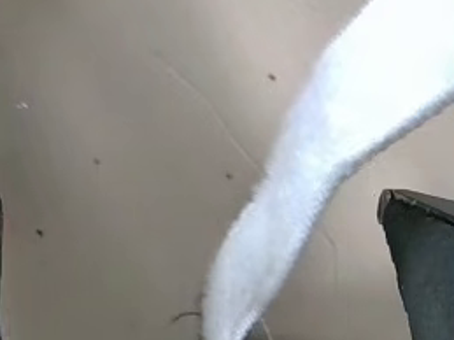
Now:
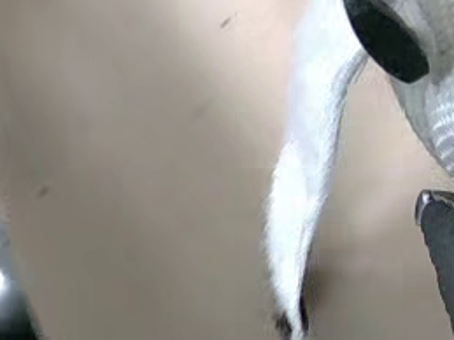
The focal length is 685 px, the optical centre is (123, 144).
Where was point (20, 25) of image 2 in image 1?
[32, 38]
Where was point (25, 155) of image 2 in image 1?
[21, 185]
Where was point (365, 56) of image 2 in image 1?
moved
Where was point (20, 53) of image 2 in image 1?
[29, 69]
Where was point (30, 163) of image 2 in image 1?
[26, 196]
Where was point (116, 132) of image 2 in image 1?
[125, 178]
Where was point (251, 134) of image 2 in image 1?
hidden
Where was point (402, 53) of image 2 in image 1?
moved
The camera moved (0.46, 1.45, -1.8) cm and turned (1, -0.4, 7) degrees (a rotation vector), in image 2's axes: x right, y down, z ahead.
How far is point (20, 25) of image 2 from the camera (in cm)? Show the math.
In image 1: (32, 38)
Lens distortion: small
With the camera's turn undone = (32, 38) rotated by (-1, 0.4, -7) degrees = (26, 62)
Parallax in y = 62 - 25 = 37 px
Pixels from centre = 62 - 144 = -82 px
Depth = (focal length · move down - pixels from centre · move ahead) / parallax = (685 · 1.45 - (-82) · (-1.8)) / 37 = (993.25 - 147.6) / 37 = 845.65 / 37 = 22.9 cm
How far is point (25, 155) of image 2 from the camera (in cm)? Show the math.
In image 1: (21, 185)
Lens distortion: small
With the camera's turn undone = (21, 185) rotated by (-1, 0.4, -7) degrees = (32, 209)
Parallax in y = 209 - 155 = 54 px
Pixels from centre = 209 - 144 = 65 px
Depth = (focal length · move down - pixels from centre · move ahead) / parallax = (685 · 1.45 - 65 · (-1.8)) / 54 = (993.25 - (-117)) / 54 = 1110.25 / 54 = 20.6 cm
